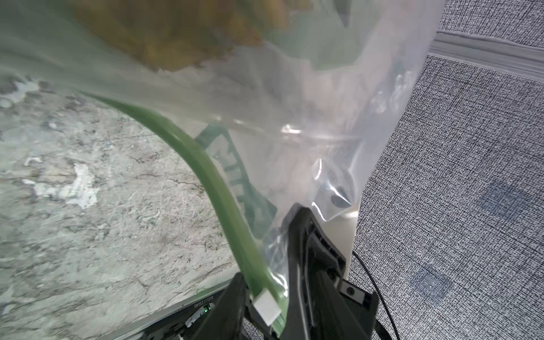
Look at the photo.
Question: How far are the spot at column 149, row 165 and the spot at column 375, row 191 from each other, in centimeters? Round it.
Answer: 55

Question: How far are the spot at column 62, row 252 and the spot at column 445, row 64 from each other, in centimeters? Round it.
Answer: 78

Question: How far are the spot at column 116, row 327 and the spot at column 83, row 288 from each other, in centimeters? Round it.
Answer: 10

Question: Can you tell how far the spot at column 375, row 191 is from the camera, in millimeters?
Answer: 543

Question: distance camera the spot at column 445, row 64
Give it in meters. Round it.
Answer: 0.50

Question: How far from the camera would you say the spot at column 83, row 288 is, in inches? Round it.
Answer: 7

